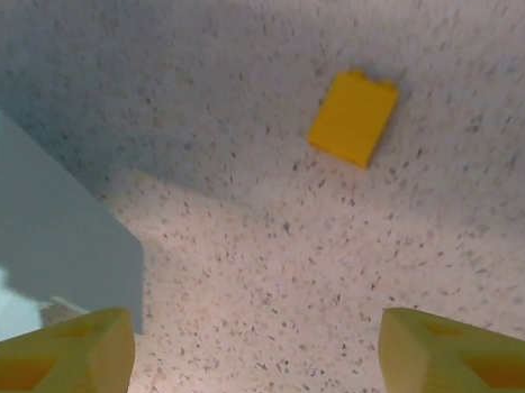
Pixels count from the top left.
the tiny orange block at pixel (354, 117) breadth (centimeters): 3
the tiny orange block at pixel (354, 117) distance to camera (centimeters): 21
